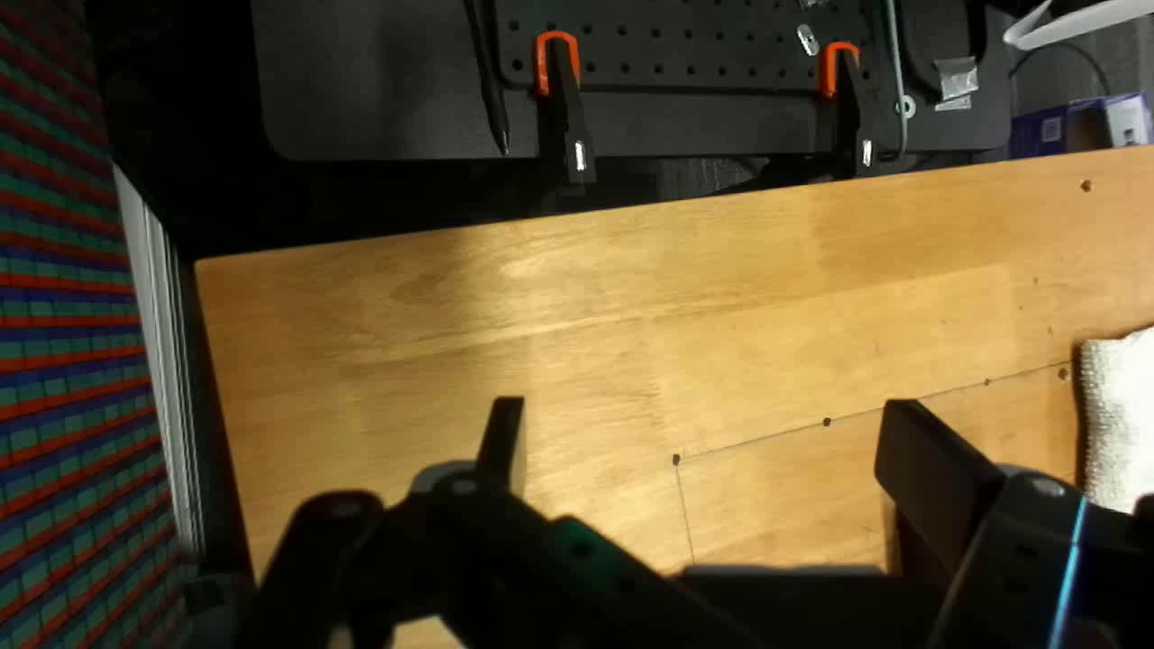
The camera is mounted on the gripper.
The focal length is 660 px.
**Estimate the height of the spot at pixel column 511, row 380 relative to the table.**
0.0 inches

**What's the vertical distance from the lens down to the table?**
13.3 inches

